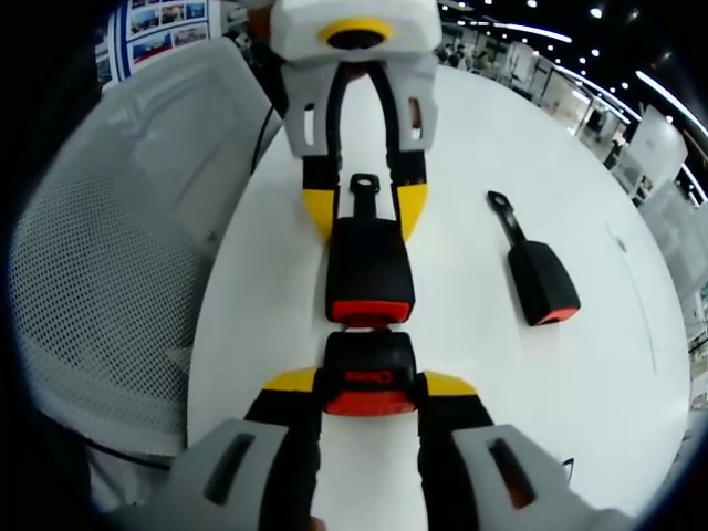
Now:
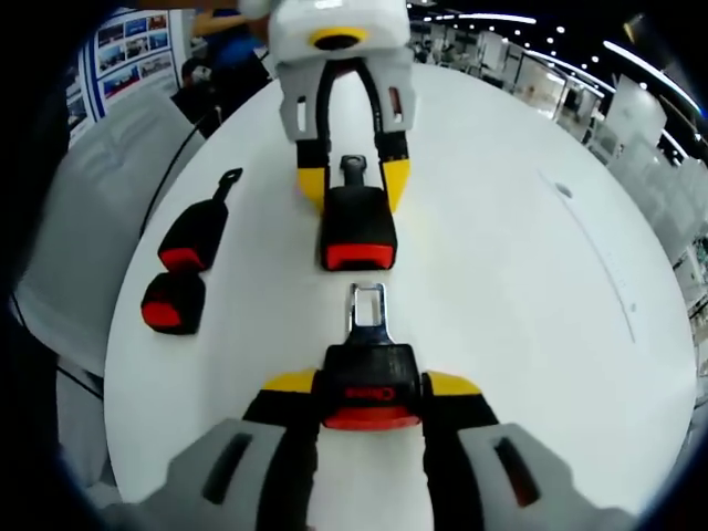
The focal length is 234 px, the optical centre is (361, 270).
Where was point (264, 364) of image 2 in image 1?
hidden
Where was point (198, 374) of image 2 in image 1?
[406, 455]
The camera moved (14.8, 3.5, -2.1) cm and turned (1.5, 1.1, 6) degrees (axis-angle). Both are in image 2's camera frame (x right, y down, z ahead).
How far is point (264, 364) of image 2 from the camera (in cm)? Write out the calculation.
Same point in image 1: hidden, so can't triangulate
Depth by eye ≈ 13.0 cm
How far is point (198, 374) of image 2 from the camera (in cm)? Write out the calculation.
Same point in image 1: (406, 455)
Lens distortion: too large to triangulate
Depth by eye ≈ 12.1 cm
